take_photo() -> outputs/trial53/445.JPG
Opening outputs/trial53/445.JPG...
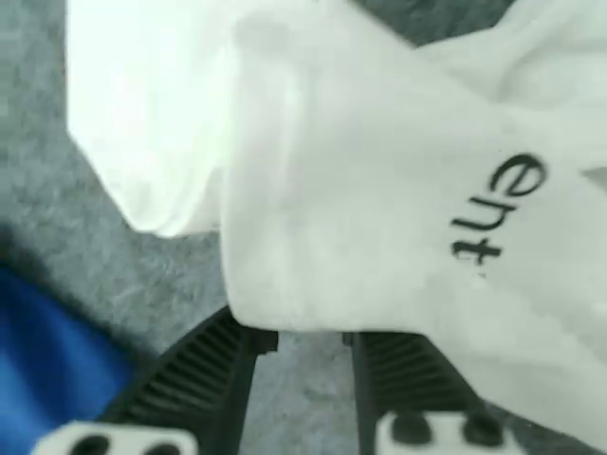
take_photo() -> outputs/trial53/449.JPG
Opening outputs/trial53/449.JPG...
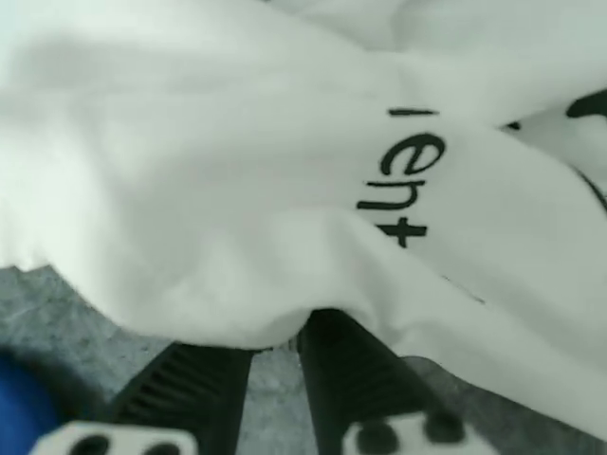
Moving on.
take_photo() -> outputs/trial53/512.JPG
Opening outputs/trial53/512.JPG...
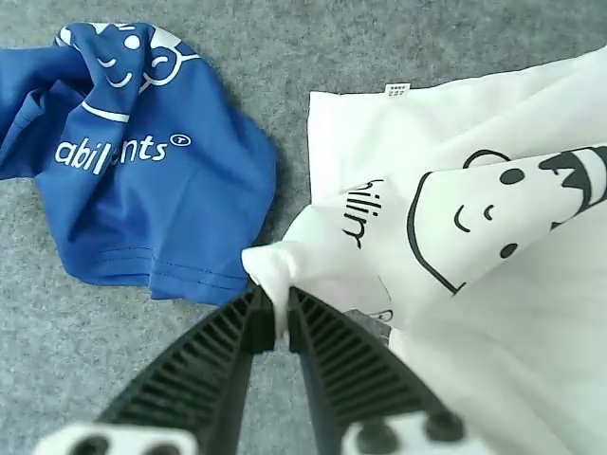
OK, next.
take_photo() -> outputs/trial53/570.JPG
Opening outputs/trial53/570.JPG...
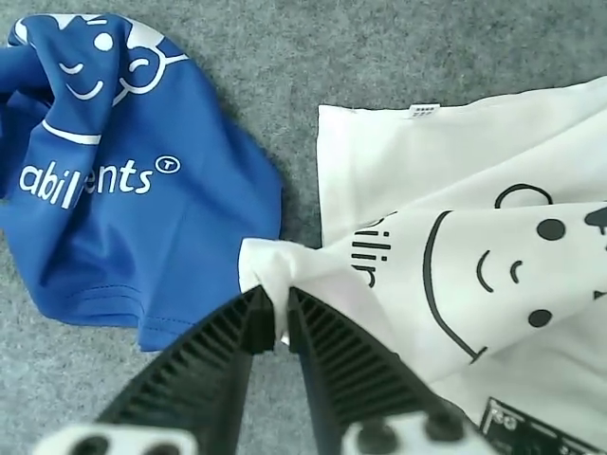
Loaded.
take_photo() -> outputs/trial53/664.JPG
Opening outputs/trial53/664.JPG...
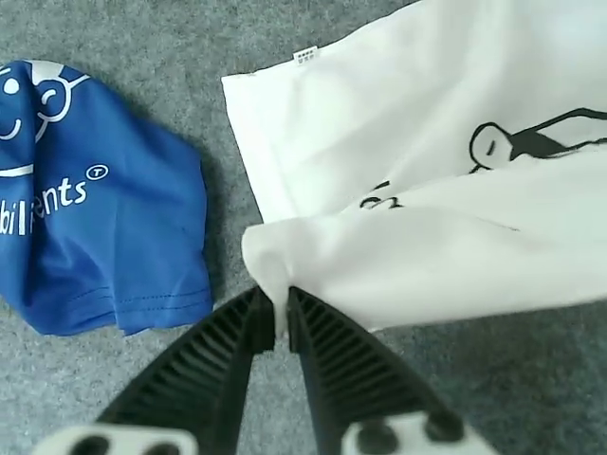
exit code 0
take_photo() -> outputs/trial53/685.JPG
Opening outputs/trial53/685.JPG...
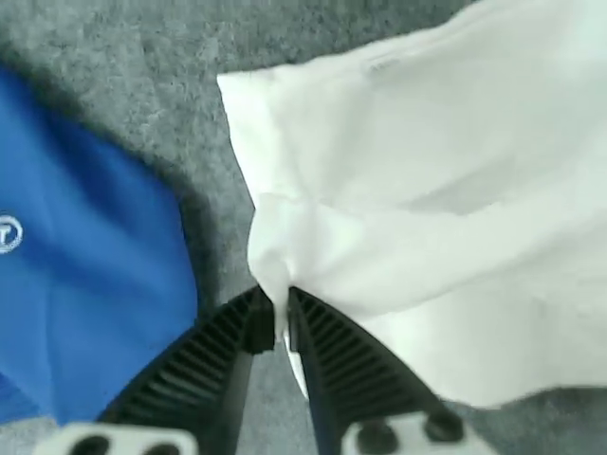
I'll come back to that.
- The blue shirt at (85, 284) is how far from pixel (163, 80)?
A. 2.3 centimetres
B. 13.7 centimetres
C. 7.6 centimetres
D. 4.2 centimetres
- C.
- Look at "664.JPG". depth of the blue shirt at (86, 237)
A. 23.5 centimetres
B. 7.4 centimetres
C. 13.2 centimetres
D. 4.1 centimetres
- A.
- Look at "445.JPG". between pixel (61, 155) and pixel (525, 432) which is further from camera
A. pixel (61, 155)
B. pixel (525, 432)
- B.
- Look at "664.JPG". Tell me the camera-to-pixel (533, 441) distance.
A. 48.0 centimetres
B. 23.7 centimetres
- B.
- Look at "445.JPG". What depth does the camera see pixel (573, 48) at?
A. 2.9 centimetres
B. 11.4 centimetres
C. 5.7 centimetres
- B.
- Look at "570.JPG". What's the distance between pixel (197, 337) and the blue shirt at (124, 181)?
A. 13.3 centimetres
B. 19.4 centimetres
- A.
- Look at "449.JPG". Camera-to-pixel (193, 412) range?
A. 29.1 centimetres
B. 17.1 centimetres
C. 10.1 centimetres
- C.
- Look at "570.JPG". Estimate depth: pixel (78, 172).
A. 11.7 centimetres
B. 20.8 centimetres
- B.
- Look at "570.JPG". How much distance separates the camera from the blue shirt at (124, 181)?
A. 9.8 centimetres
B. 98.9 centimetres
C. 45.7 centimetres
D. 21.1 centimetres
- D.
